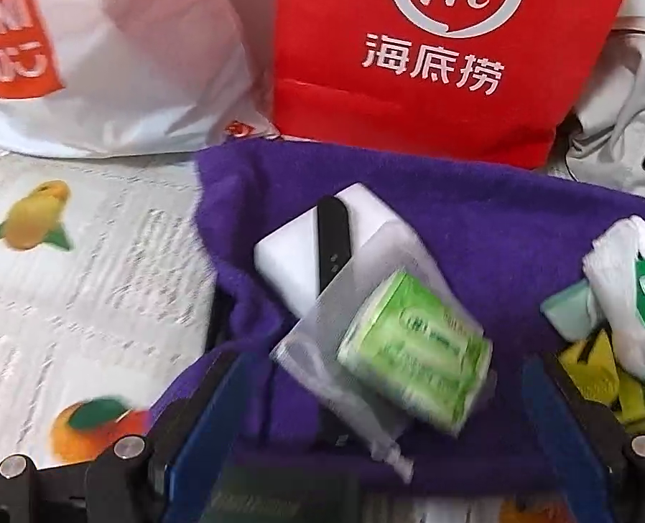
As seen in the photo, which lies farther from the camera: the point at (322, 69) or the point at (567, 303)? The point at (322, 69).
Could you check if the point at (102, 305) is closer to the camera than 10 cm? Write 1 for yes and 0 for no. 0
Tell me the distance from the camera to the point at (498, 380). Roughly 23.7 cm.
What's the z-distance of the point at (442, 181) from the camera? Roughly 29.8 cm.
